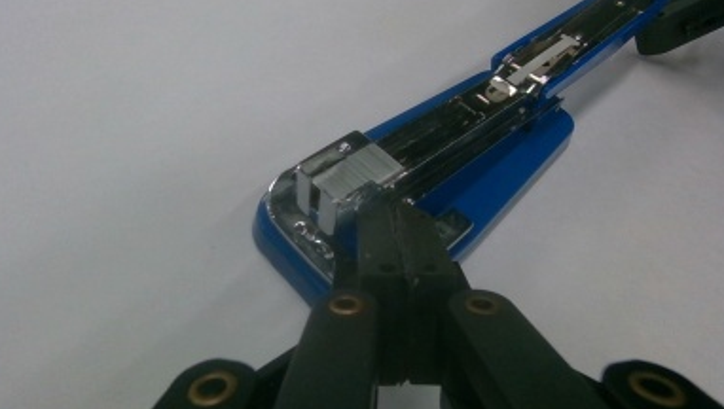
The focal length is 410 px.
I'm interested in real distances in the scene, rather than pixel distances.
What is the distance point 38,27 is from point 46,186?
0.331 feet

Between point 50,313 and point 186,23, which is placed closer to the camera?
point 50,313

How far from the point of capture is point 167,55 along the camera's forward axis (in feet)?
0.612

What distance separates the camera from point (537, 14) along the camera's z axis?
0.822 ft

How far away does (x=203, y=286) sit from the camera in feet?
0.401

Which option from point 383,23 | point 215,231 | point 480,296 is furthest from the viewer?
point 383,23

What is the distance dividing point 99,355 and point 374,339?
8.7cm

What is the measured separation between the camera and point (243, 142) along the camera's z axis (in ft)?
0.524

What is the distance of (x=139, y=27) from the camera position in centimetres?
19.7

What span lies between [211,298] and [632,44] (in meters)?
0.262

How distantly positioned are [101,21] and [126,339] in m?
0.164

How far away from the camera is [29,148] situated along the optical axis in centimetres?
14.6

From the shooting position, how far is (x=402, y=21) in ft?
0.749

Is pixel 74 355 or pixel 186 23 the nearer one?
pixel 74 355

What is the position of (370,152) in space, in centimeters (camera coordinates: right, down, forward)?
(0.2, -1.4, 11.6)

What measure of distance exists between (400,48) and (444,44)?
0.082 ft

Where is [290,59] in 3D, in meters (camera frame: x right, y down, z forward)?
(-0.034, -0.069, 0.196)

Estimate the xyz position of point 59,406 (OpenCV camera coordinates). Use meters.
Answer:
(-0.076, 0.051, 0.099)

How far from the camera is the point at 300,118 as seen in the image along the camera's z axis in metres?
0.172

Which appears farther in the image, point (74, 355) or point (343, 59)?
point (343, 59)

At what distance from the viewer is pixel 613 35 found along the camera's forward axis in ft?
0.585

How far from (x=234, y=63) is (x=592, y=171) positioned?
0.164 meters

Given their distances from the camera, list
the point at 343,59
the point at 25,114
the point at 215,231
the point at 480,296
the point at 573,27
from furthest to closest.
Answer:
1. the point at 343,59
2. the point at 573,27
3. the point at 25,114
4. the point at 215,231
5. the point at 480,296
